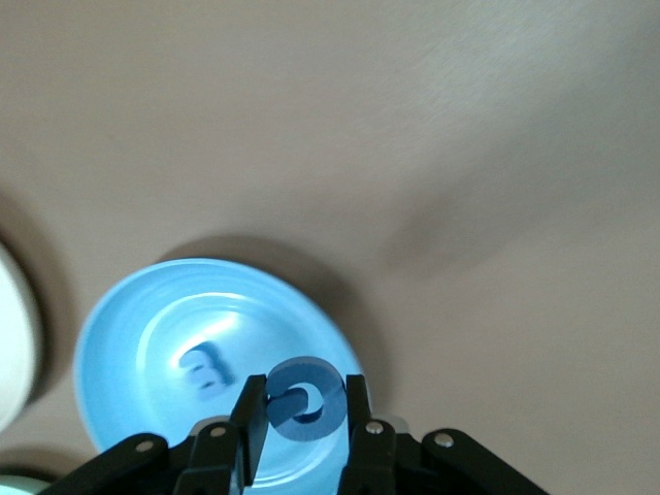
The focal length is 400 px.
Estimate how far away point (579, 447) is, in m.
0.257
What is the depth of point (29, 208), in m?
0.267
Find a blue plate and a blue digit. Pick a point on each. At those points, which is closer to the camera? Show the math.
Blue plate: at (172, 340), depth ≈ 26.7 cm
Blue digit: at (299, 425), depth ≈ 15.6 cm
Compare the depths: 15.6 < 26.7
Answer: blue digit
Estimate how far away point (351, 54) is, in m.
0.220
